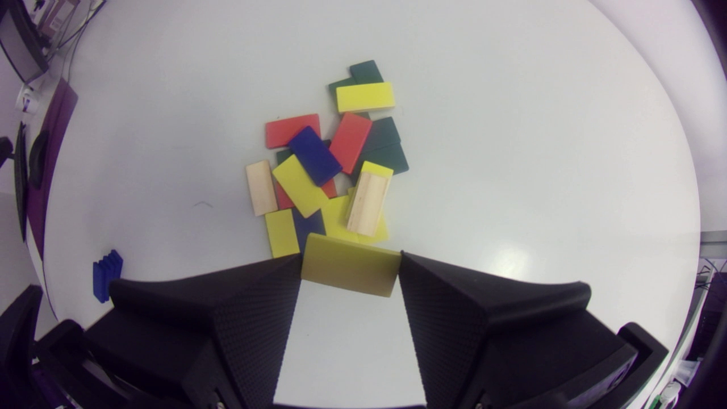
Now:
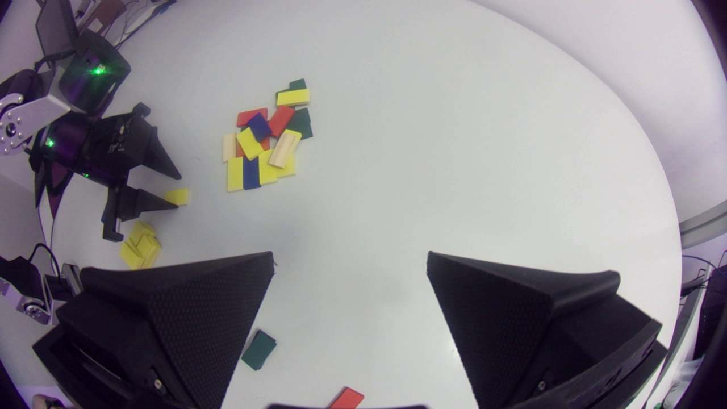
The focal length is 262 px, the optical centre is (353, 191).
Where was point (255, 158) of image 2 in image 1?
[316, 213]
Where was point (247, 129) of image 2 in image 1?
[292, 159]
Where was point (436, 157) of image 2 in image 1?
[559, 200]
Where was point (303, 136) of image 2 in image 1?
[395, 172]
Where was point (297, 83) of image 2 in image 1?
[365, 69]
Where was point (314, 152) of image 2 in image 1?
[415, 199]
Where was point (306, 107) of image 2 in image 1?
[389, 114]
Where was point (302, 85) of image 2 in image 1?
[374, 74]
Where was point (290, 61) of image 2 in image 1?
[339, 27]
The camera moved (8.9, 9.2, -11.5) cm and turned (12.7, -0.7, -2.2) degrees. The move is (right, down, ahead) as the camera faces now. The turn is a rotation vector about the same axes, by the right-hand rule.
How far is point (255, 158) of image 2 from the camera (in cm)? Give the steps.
Same point in image 1: (316, 213)
Lens distortion: small
Without the rotation = (316, 213) rotated by (-12.7, 0.7, 2.2) degrees = (316, 272)
Disparity in y = 272 − 158 = 114 px
Pixels from centre = 272 − 191 = 81 px
Depth = (focal length × move down − pixels from centre × move ahead) ÷ disparity = (262 × 9.2 − 81 × (-11.5)) ÷ 114 = (2410.4 − (-931.5)) ÷ 114 = 3341.9 ÷ 114 = 29.3 cm
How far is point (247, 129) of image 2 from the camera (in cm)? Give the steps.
Same point in image 1: (292, 159)
Lens distortion: too large to triangulate
Estimated depth ≈ 29.7 cm
